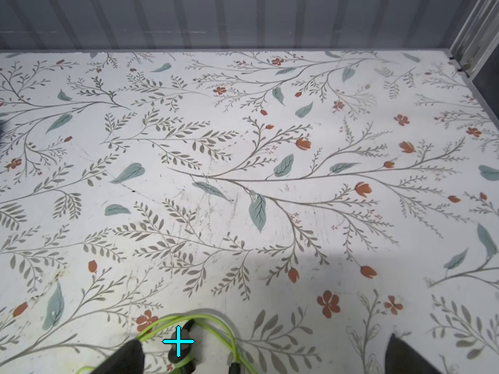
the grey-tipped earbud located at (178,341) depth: 14.8 centimetres.
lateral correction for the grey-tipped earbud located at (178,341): Left.
